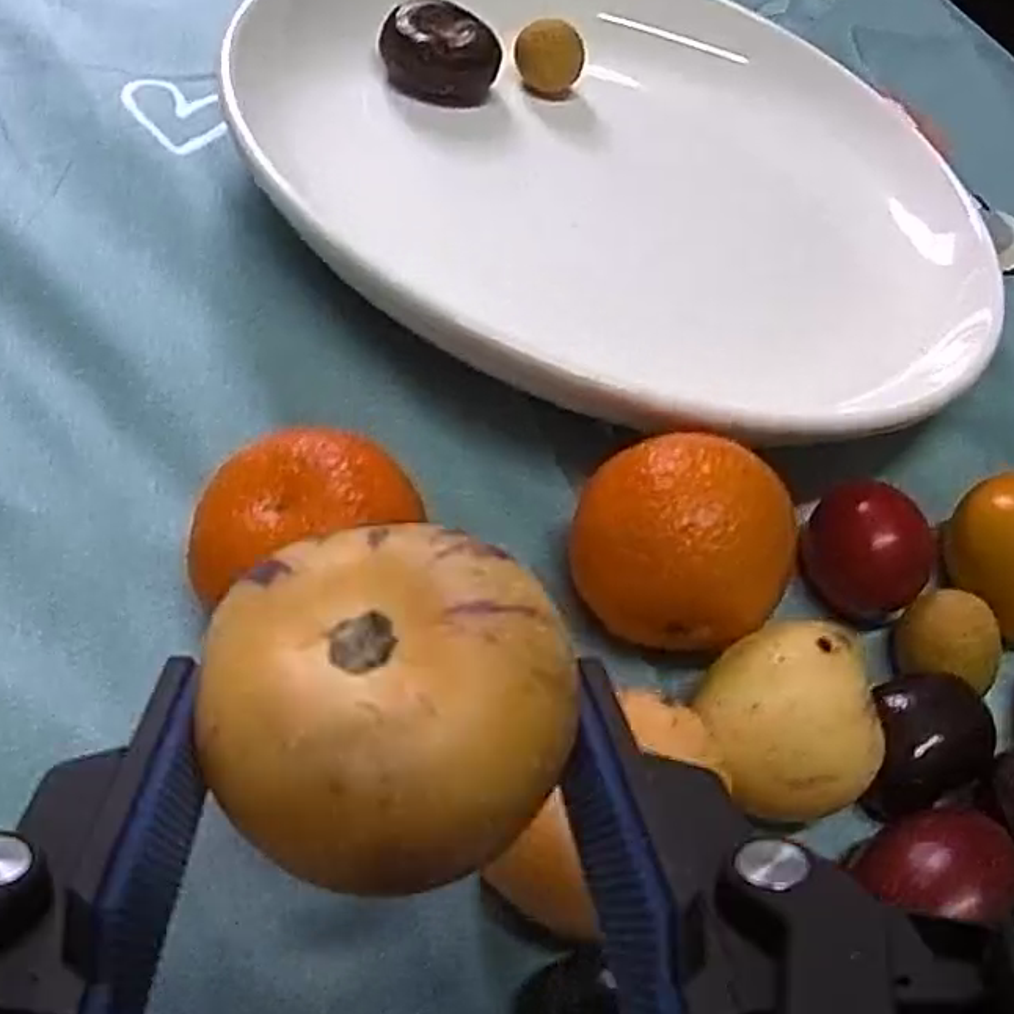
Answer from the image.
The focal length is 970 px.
From where this photo was taken, how far away is the dark purple fruit at <437, 49>? Answer in a sentence.
The dark purple fruit at <437, 49> sits 295 millimeters from the camera.
Would you mind estimating how wide the dark purple fruit at <437, 49> is? Answer in a sentence.
Edge to edge, the dark purple fruit at <437, 49> spans 41 millimeters.
Length of the straight line joining the small yellow fruit at <550, 55> and the white plate at <724, 233>? Answer in a sentence.
The small yellow fruit at <550, 55> and the white plate at <724, 233> are 87 millimeters apart.
